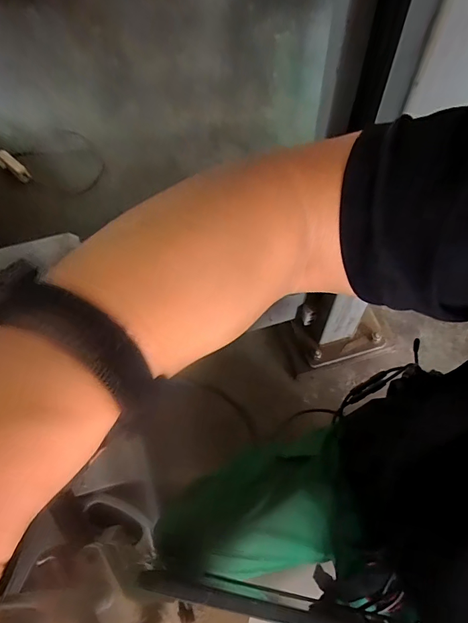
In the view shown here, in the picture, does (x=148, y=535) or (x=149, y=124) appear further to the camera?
(x=149, y=124)

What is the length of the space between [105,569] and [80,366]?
0.805ft

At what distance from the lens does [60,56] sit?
4.903ft

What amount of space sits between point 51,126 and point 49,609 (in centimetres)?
152.7

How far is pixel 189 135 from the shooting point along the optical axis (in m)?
1.454

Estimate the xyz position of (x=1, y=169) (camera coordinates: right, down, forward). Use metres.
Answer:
(-0.706, -0.395, 1.350)

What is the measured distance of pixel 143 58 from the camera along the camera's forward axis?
5.061 feet

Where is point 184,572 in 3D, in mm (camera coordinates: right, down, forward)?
(-65, 356, 443)

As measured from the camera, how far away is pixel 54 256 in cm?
83.9

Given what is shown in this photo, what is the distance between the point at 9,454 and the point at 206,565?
1.508 feet

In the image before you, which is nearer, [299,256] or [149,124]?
[299,256]

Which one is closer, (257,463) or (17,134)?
(257,463)

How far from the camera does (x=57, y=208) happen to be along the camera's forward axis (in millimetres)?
1257

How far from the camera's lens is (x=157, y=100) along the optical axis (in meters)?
1.422

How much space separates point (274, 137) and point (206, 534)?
1.255 m

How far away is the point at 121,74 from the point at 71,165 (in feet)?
1.445

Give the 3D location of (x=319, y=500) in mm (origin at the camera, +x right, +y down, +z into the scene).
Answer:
(124, 273, 473)

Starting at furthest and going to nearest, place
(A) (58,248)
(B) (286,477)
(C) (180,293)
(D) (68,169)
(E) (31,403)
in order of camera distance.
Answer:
(D) (68,169) → (A) (58,248) → (B) (286,477) → (C) (180,293) → (E) (31,403)

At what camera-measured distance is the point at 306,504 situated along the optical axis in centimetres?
47.3

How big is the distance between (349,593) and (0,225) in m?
1.365

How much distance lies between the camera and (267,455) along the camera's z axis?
53.0cm

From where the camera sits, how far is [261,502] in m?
0.485

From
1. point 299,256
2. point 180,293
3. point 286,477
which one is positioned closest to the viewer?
point 180,293
